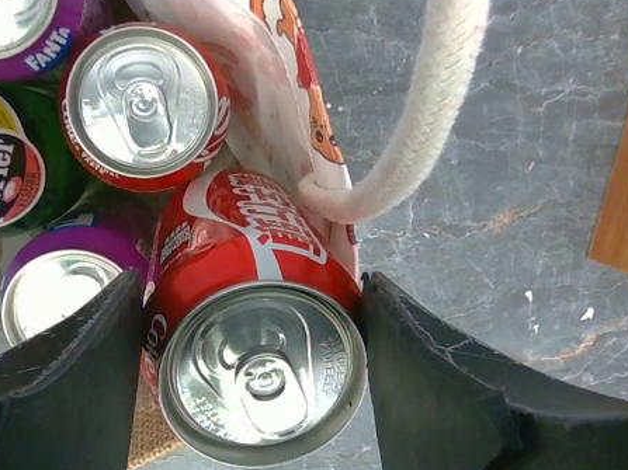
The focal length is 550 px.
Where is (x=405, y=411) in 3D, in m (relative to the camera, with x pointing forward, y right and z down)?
(0.101, 0.016, 0.032)

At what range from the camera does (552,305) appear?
38.3 centimetres

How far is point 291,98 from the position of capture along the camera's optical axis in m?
0.186

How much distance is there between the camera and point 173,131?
0.188 meters

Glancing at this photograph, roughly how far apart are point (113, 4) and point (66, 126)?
114 mm

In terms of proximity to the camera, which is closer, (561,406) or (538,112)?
(561,406)

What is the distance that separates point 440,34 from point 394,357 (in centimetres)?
6.0

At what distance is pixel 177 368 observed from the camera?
12.5cm

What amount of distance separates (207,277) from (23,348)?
0.152 ft

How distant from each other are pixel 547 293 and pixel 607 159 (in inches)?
3.73

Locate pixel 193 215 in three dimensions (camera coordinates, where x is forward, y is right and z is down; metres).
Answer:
(0.159, -0.036, -0.006)

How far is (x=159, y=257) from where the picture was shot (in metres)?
0.153

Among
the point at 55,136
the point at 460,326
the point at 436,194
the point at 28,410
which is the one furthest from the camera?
the point at 460,326

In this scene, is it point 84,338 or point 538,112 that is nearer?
point 84,338

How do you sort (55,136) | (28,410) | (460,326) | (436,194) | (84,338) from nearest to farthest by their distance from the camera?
(28,410)
(84,338)
(55,136)
(436,194)
(460,326)

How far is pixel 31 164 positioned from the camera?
7.49 inches

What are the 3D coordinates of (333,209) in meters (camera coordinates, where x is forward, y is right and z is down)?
(0.163, 0.005, -0.007)

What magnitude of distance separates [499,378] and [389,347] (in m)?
0.031

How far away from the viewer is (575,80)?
0.352m

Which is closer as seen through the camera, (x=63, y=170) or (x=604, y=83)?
(x=63, y=170)

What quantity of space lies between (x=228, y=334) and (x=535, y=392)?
7.0 cm

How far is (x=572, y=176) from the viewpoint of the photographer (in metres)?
0.365

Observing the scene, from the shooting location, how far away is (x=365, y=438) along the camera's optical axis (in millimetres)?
375
